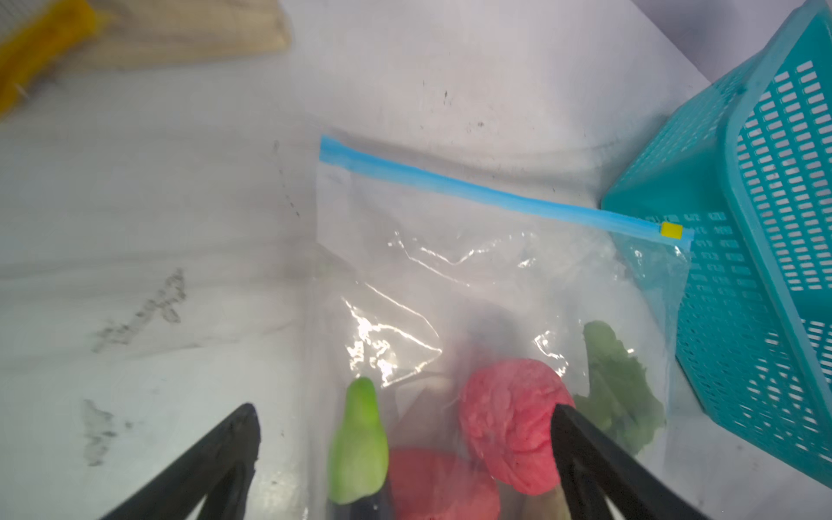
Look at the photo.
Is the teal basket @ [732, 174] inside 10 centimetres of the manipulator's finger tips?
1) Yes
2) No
2
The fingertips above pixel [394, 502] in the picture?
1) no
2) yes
2
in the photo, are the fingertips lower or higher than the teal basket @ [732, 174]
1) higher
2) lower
2
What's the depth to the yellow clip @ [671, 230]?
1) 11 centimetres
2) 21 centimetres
2
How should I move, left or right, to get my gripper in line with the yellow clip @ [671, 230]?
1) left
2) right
2
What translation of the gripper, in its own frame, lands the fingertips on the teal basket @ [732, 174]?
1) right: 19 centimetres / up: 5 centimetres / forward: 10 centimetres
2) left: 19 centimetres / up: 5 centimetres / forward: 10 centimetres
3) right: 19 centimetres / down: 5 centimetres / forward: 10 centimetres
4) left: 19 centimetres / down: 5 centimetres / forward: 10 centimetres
1
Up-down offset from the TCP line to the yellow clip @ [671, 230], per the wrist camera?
Up: 1 centimetre
